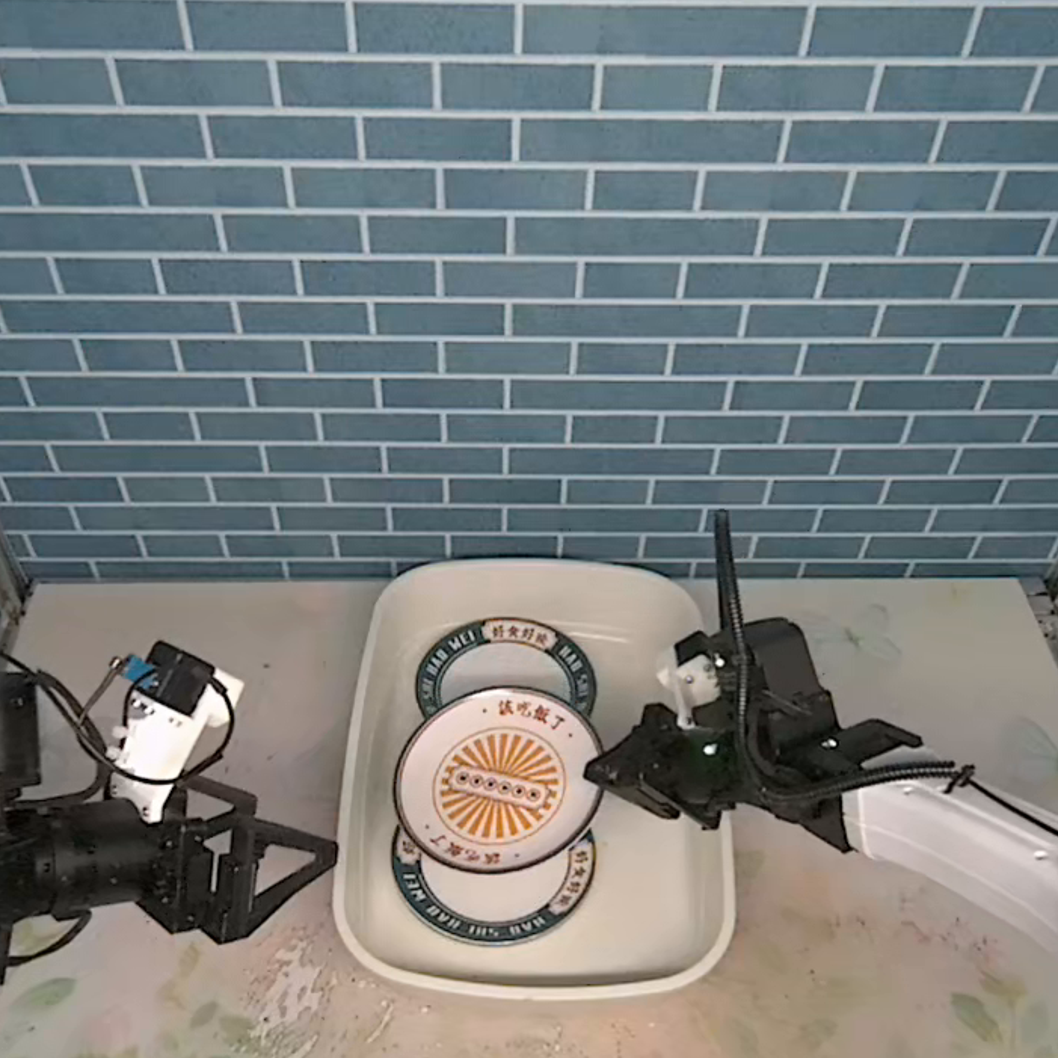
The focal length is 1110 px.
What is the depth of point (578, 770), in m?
1.07
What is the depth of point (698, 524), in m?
1.22
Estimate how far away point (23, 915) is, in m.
0.51
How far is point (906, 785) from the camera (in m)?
0.64
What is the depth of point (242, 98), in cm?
86.8
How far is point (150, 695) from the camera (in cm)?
59.6
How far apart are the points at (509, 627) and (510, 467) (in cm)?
16.7
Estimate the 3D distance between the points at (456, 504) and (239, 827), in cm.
66.9
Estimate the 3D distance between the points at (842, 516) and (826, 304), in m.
0.27
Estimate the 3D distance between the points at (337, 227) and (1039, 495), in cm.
77.9
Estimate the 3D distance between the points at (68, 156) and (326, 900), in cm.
63.9
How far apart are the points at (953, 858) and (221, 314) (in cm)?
78.1
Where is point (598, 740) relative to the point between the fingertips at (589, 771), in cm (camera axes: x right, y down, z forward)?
0.8, -2.6, 0.9
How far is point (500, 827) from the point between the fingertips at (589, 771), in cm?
8.6
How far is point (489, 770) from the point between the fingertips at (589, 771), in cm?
8.7
